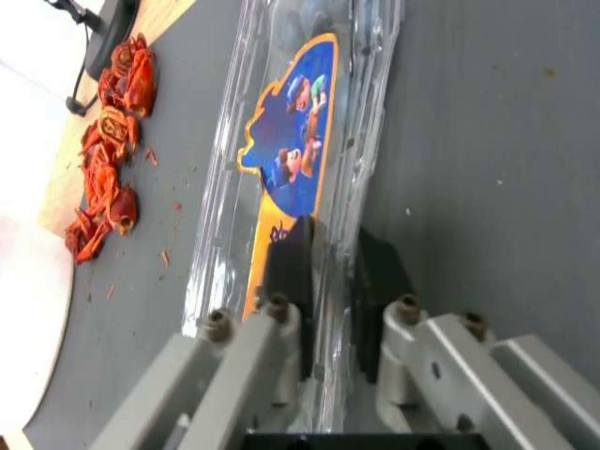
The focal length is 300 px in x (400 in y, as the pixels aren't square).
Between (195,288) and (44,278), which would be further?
(44,278)

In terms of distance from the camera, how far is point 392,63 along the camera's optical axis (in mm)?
155

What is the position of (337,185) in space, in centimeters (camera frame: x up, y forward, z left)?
(1.4, 14.1, -1.7)

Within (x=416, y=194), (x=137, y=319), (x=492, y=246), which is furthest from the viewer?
(x=137, y=319)

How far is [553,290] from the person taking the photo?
0.097m

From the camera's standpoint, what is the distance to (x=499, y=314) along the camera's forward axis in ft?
0.342

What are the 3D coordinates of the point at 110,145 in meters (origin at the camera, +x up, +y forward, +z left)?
(0.073, 0.365, 0.230)

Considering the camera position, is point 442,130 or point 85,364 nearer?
point 442,130

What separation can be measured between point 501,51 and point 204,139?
0.218 m

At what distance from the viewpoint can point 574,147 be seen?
102 mm

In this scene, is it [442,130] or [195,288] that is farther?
[195,288]

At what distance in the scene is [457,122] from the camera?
12.9 cm

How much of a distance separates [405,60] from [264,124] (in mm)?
82

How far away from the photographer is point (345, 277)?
0.131m

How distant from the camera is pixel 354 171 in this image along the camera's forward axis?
14.2cm

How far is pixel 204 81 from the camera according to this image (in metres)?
0.292

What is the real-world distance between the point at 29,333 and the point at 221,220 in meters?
0.283

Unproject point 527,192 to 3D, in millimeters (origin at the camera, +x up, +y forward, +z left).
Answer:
(9, 107, -81)

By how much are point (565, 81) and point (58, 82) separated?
1195mm

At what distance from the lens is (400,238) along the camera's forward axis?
5.24 inches

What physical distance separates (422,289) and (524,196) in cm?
4.4

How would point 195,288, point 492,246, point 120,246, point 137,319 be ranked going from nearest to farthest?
1. point 492,246
2. point 195,288
3. point 137,319
4. point 120,246

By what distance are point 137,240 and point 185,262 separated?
97mm
